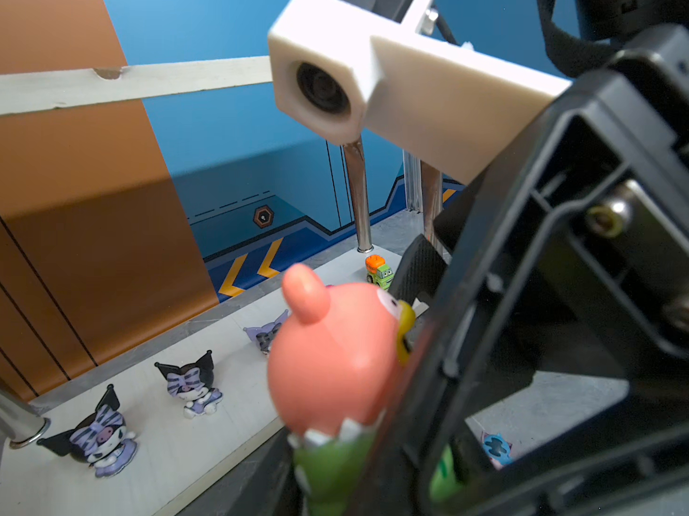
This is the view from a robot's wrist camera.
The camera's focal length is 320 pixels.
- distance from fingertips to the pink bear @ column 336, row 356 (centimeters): 4.0
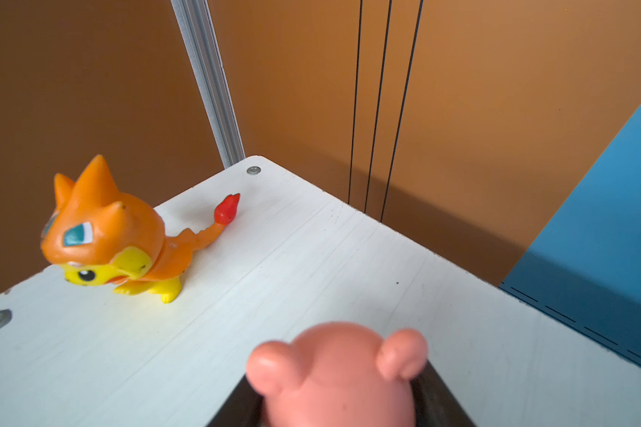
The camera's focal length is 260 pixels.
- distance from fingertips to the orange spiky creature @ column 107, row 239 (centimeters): 9.8
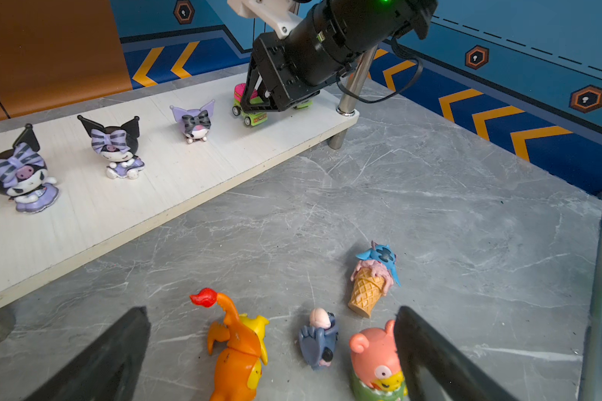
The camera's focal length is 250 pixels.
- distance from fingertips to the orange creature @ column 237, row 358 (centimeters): 13.3
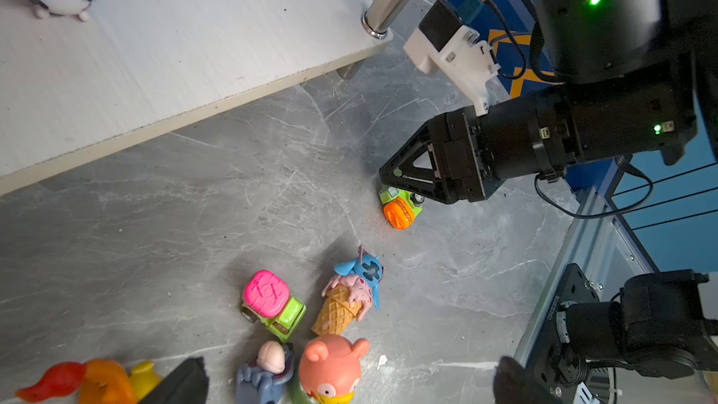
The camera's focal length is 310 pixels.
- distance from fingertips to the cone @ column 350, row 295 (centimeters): 15.3
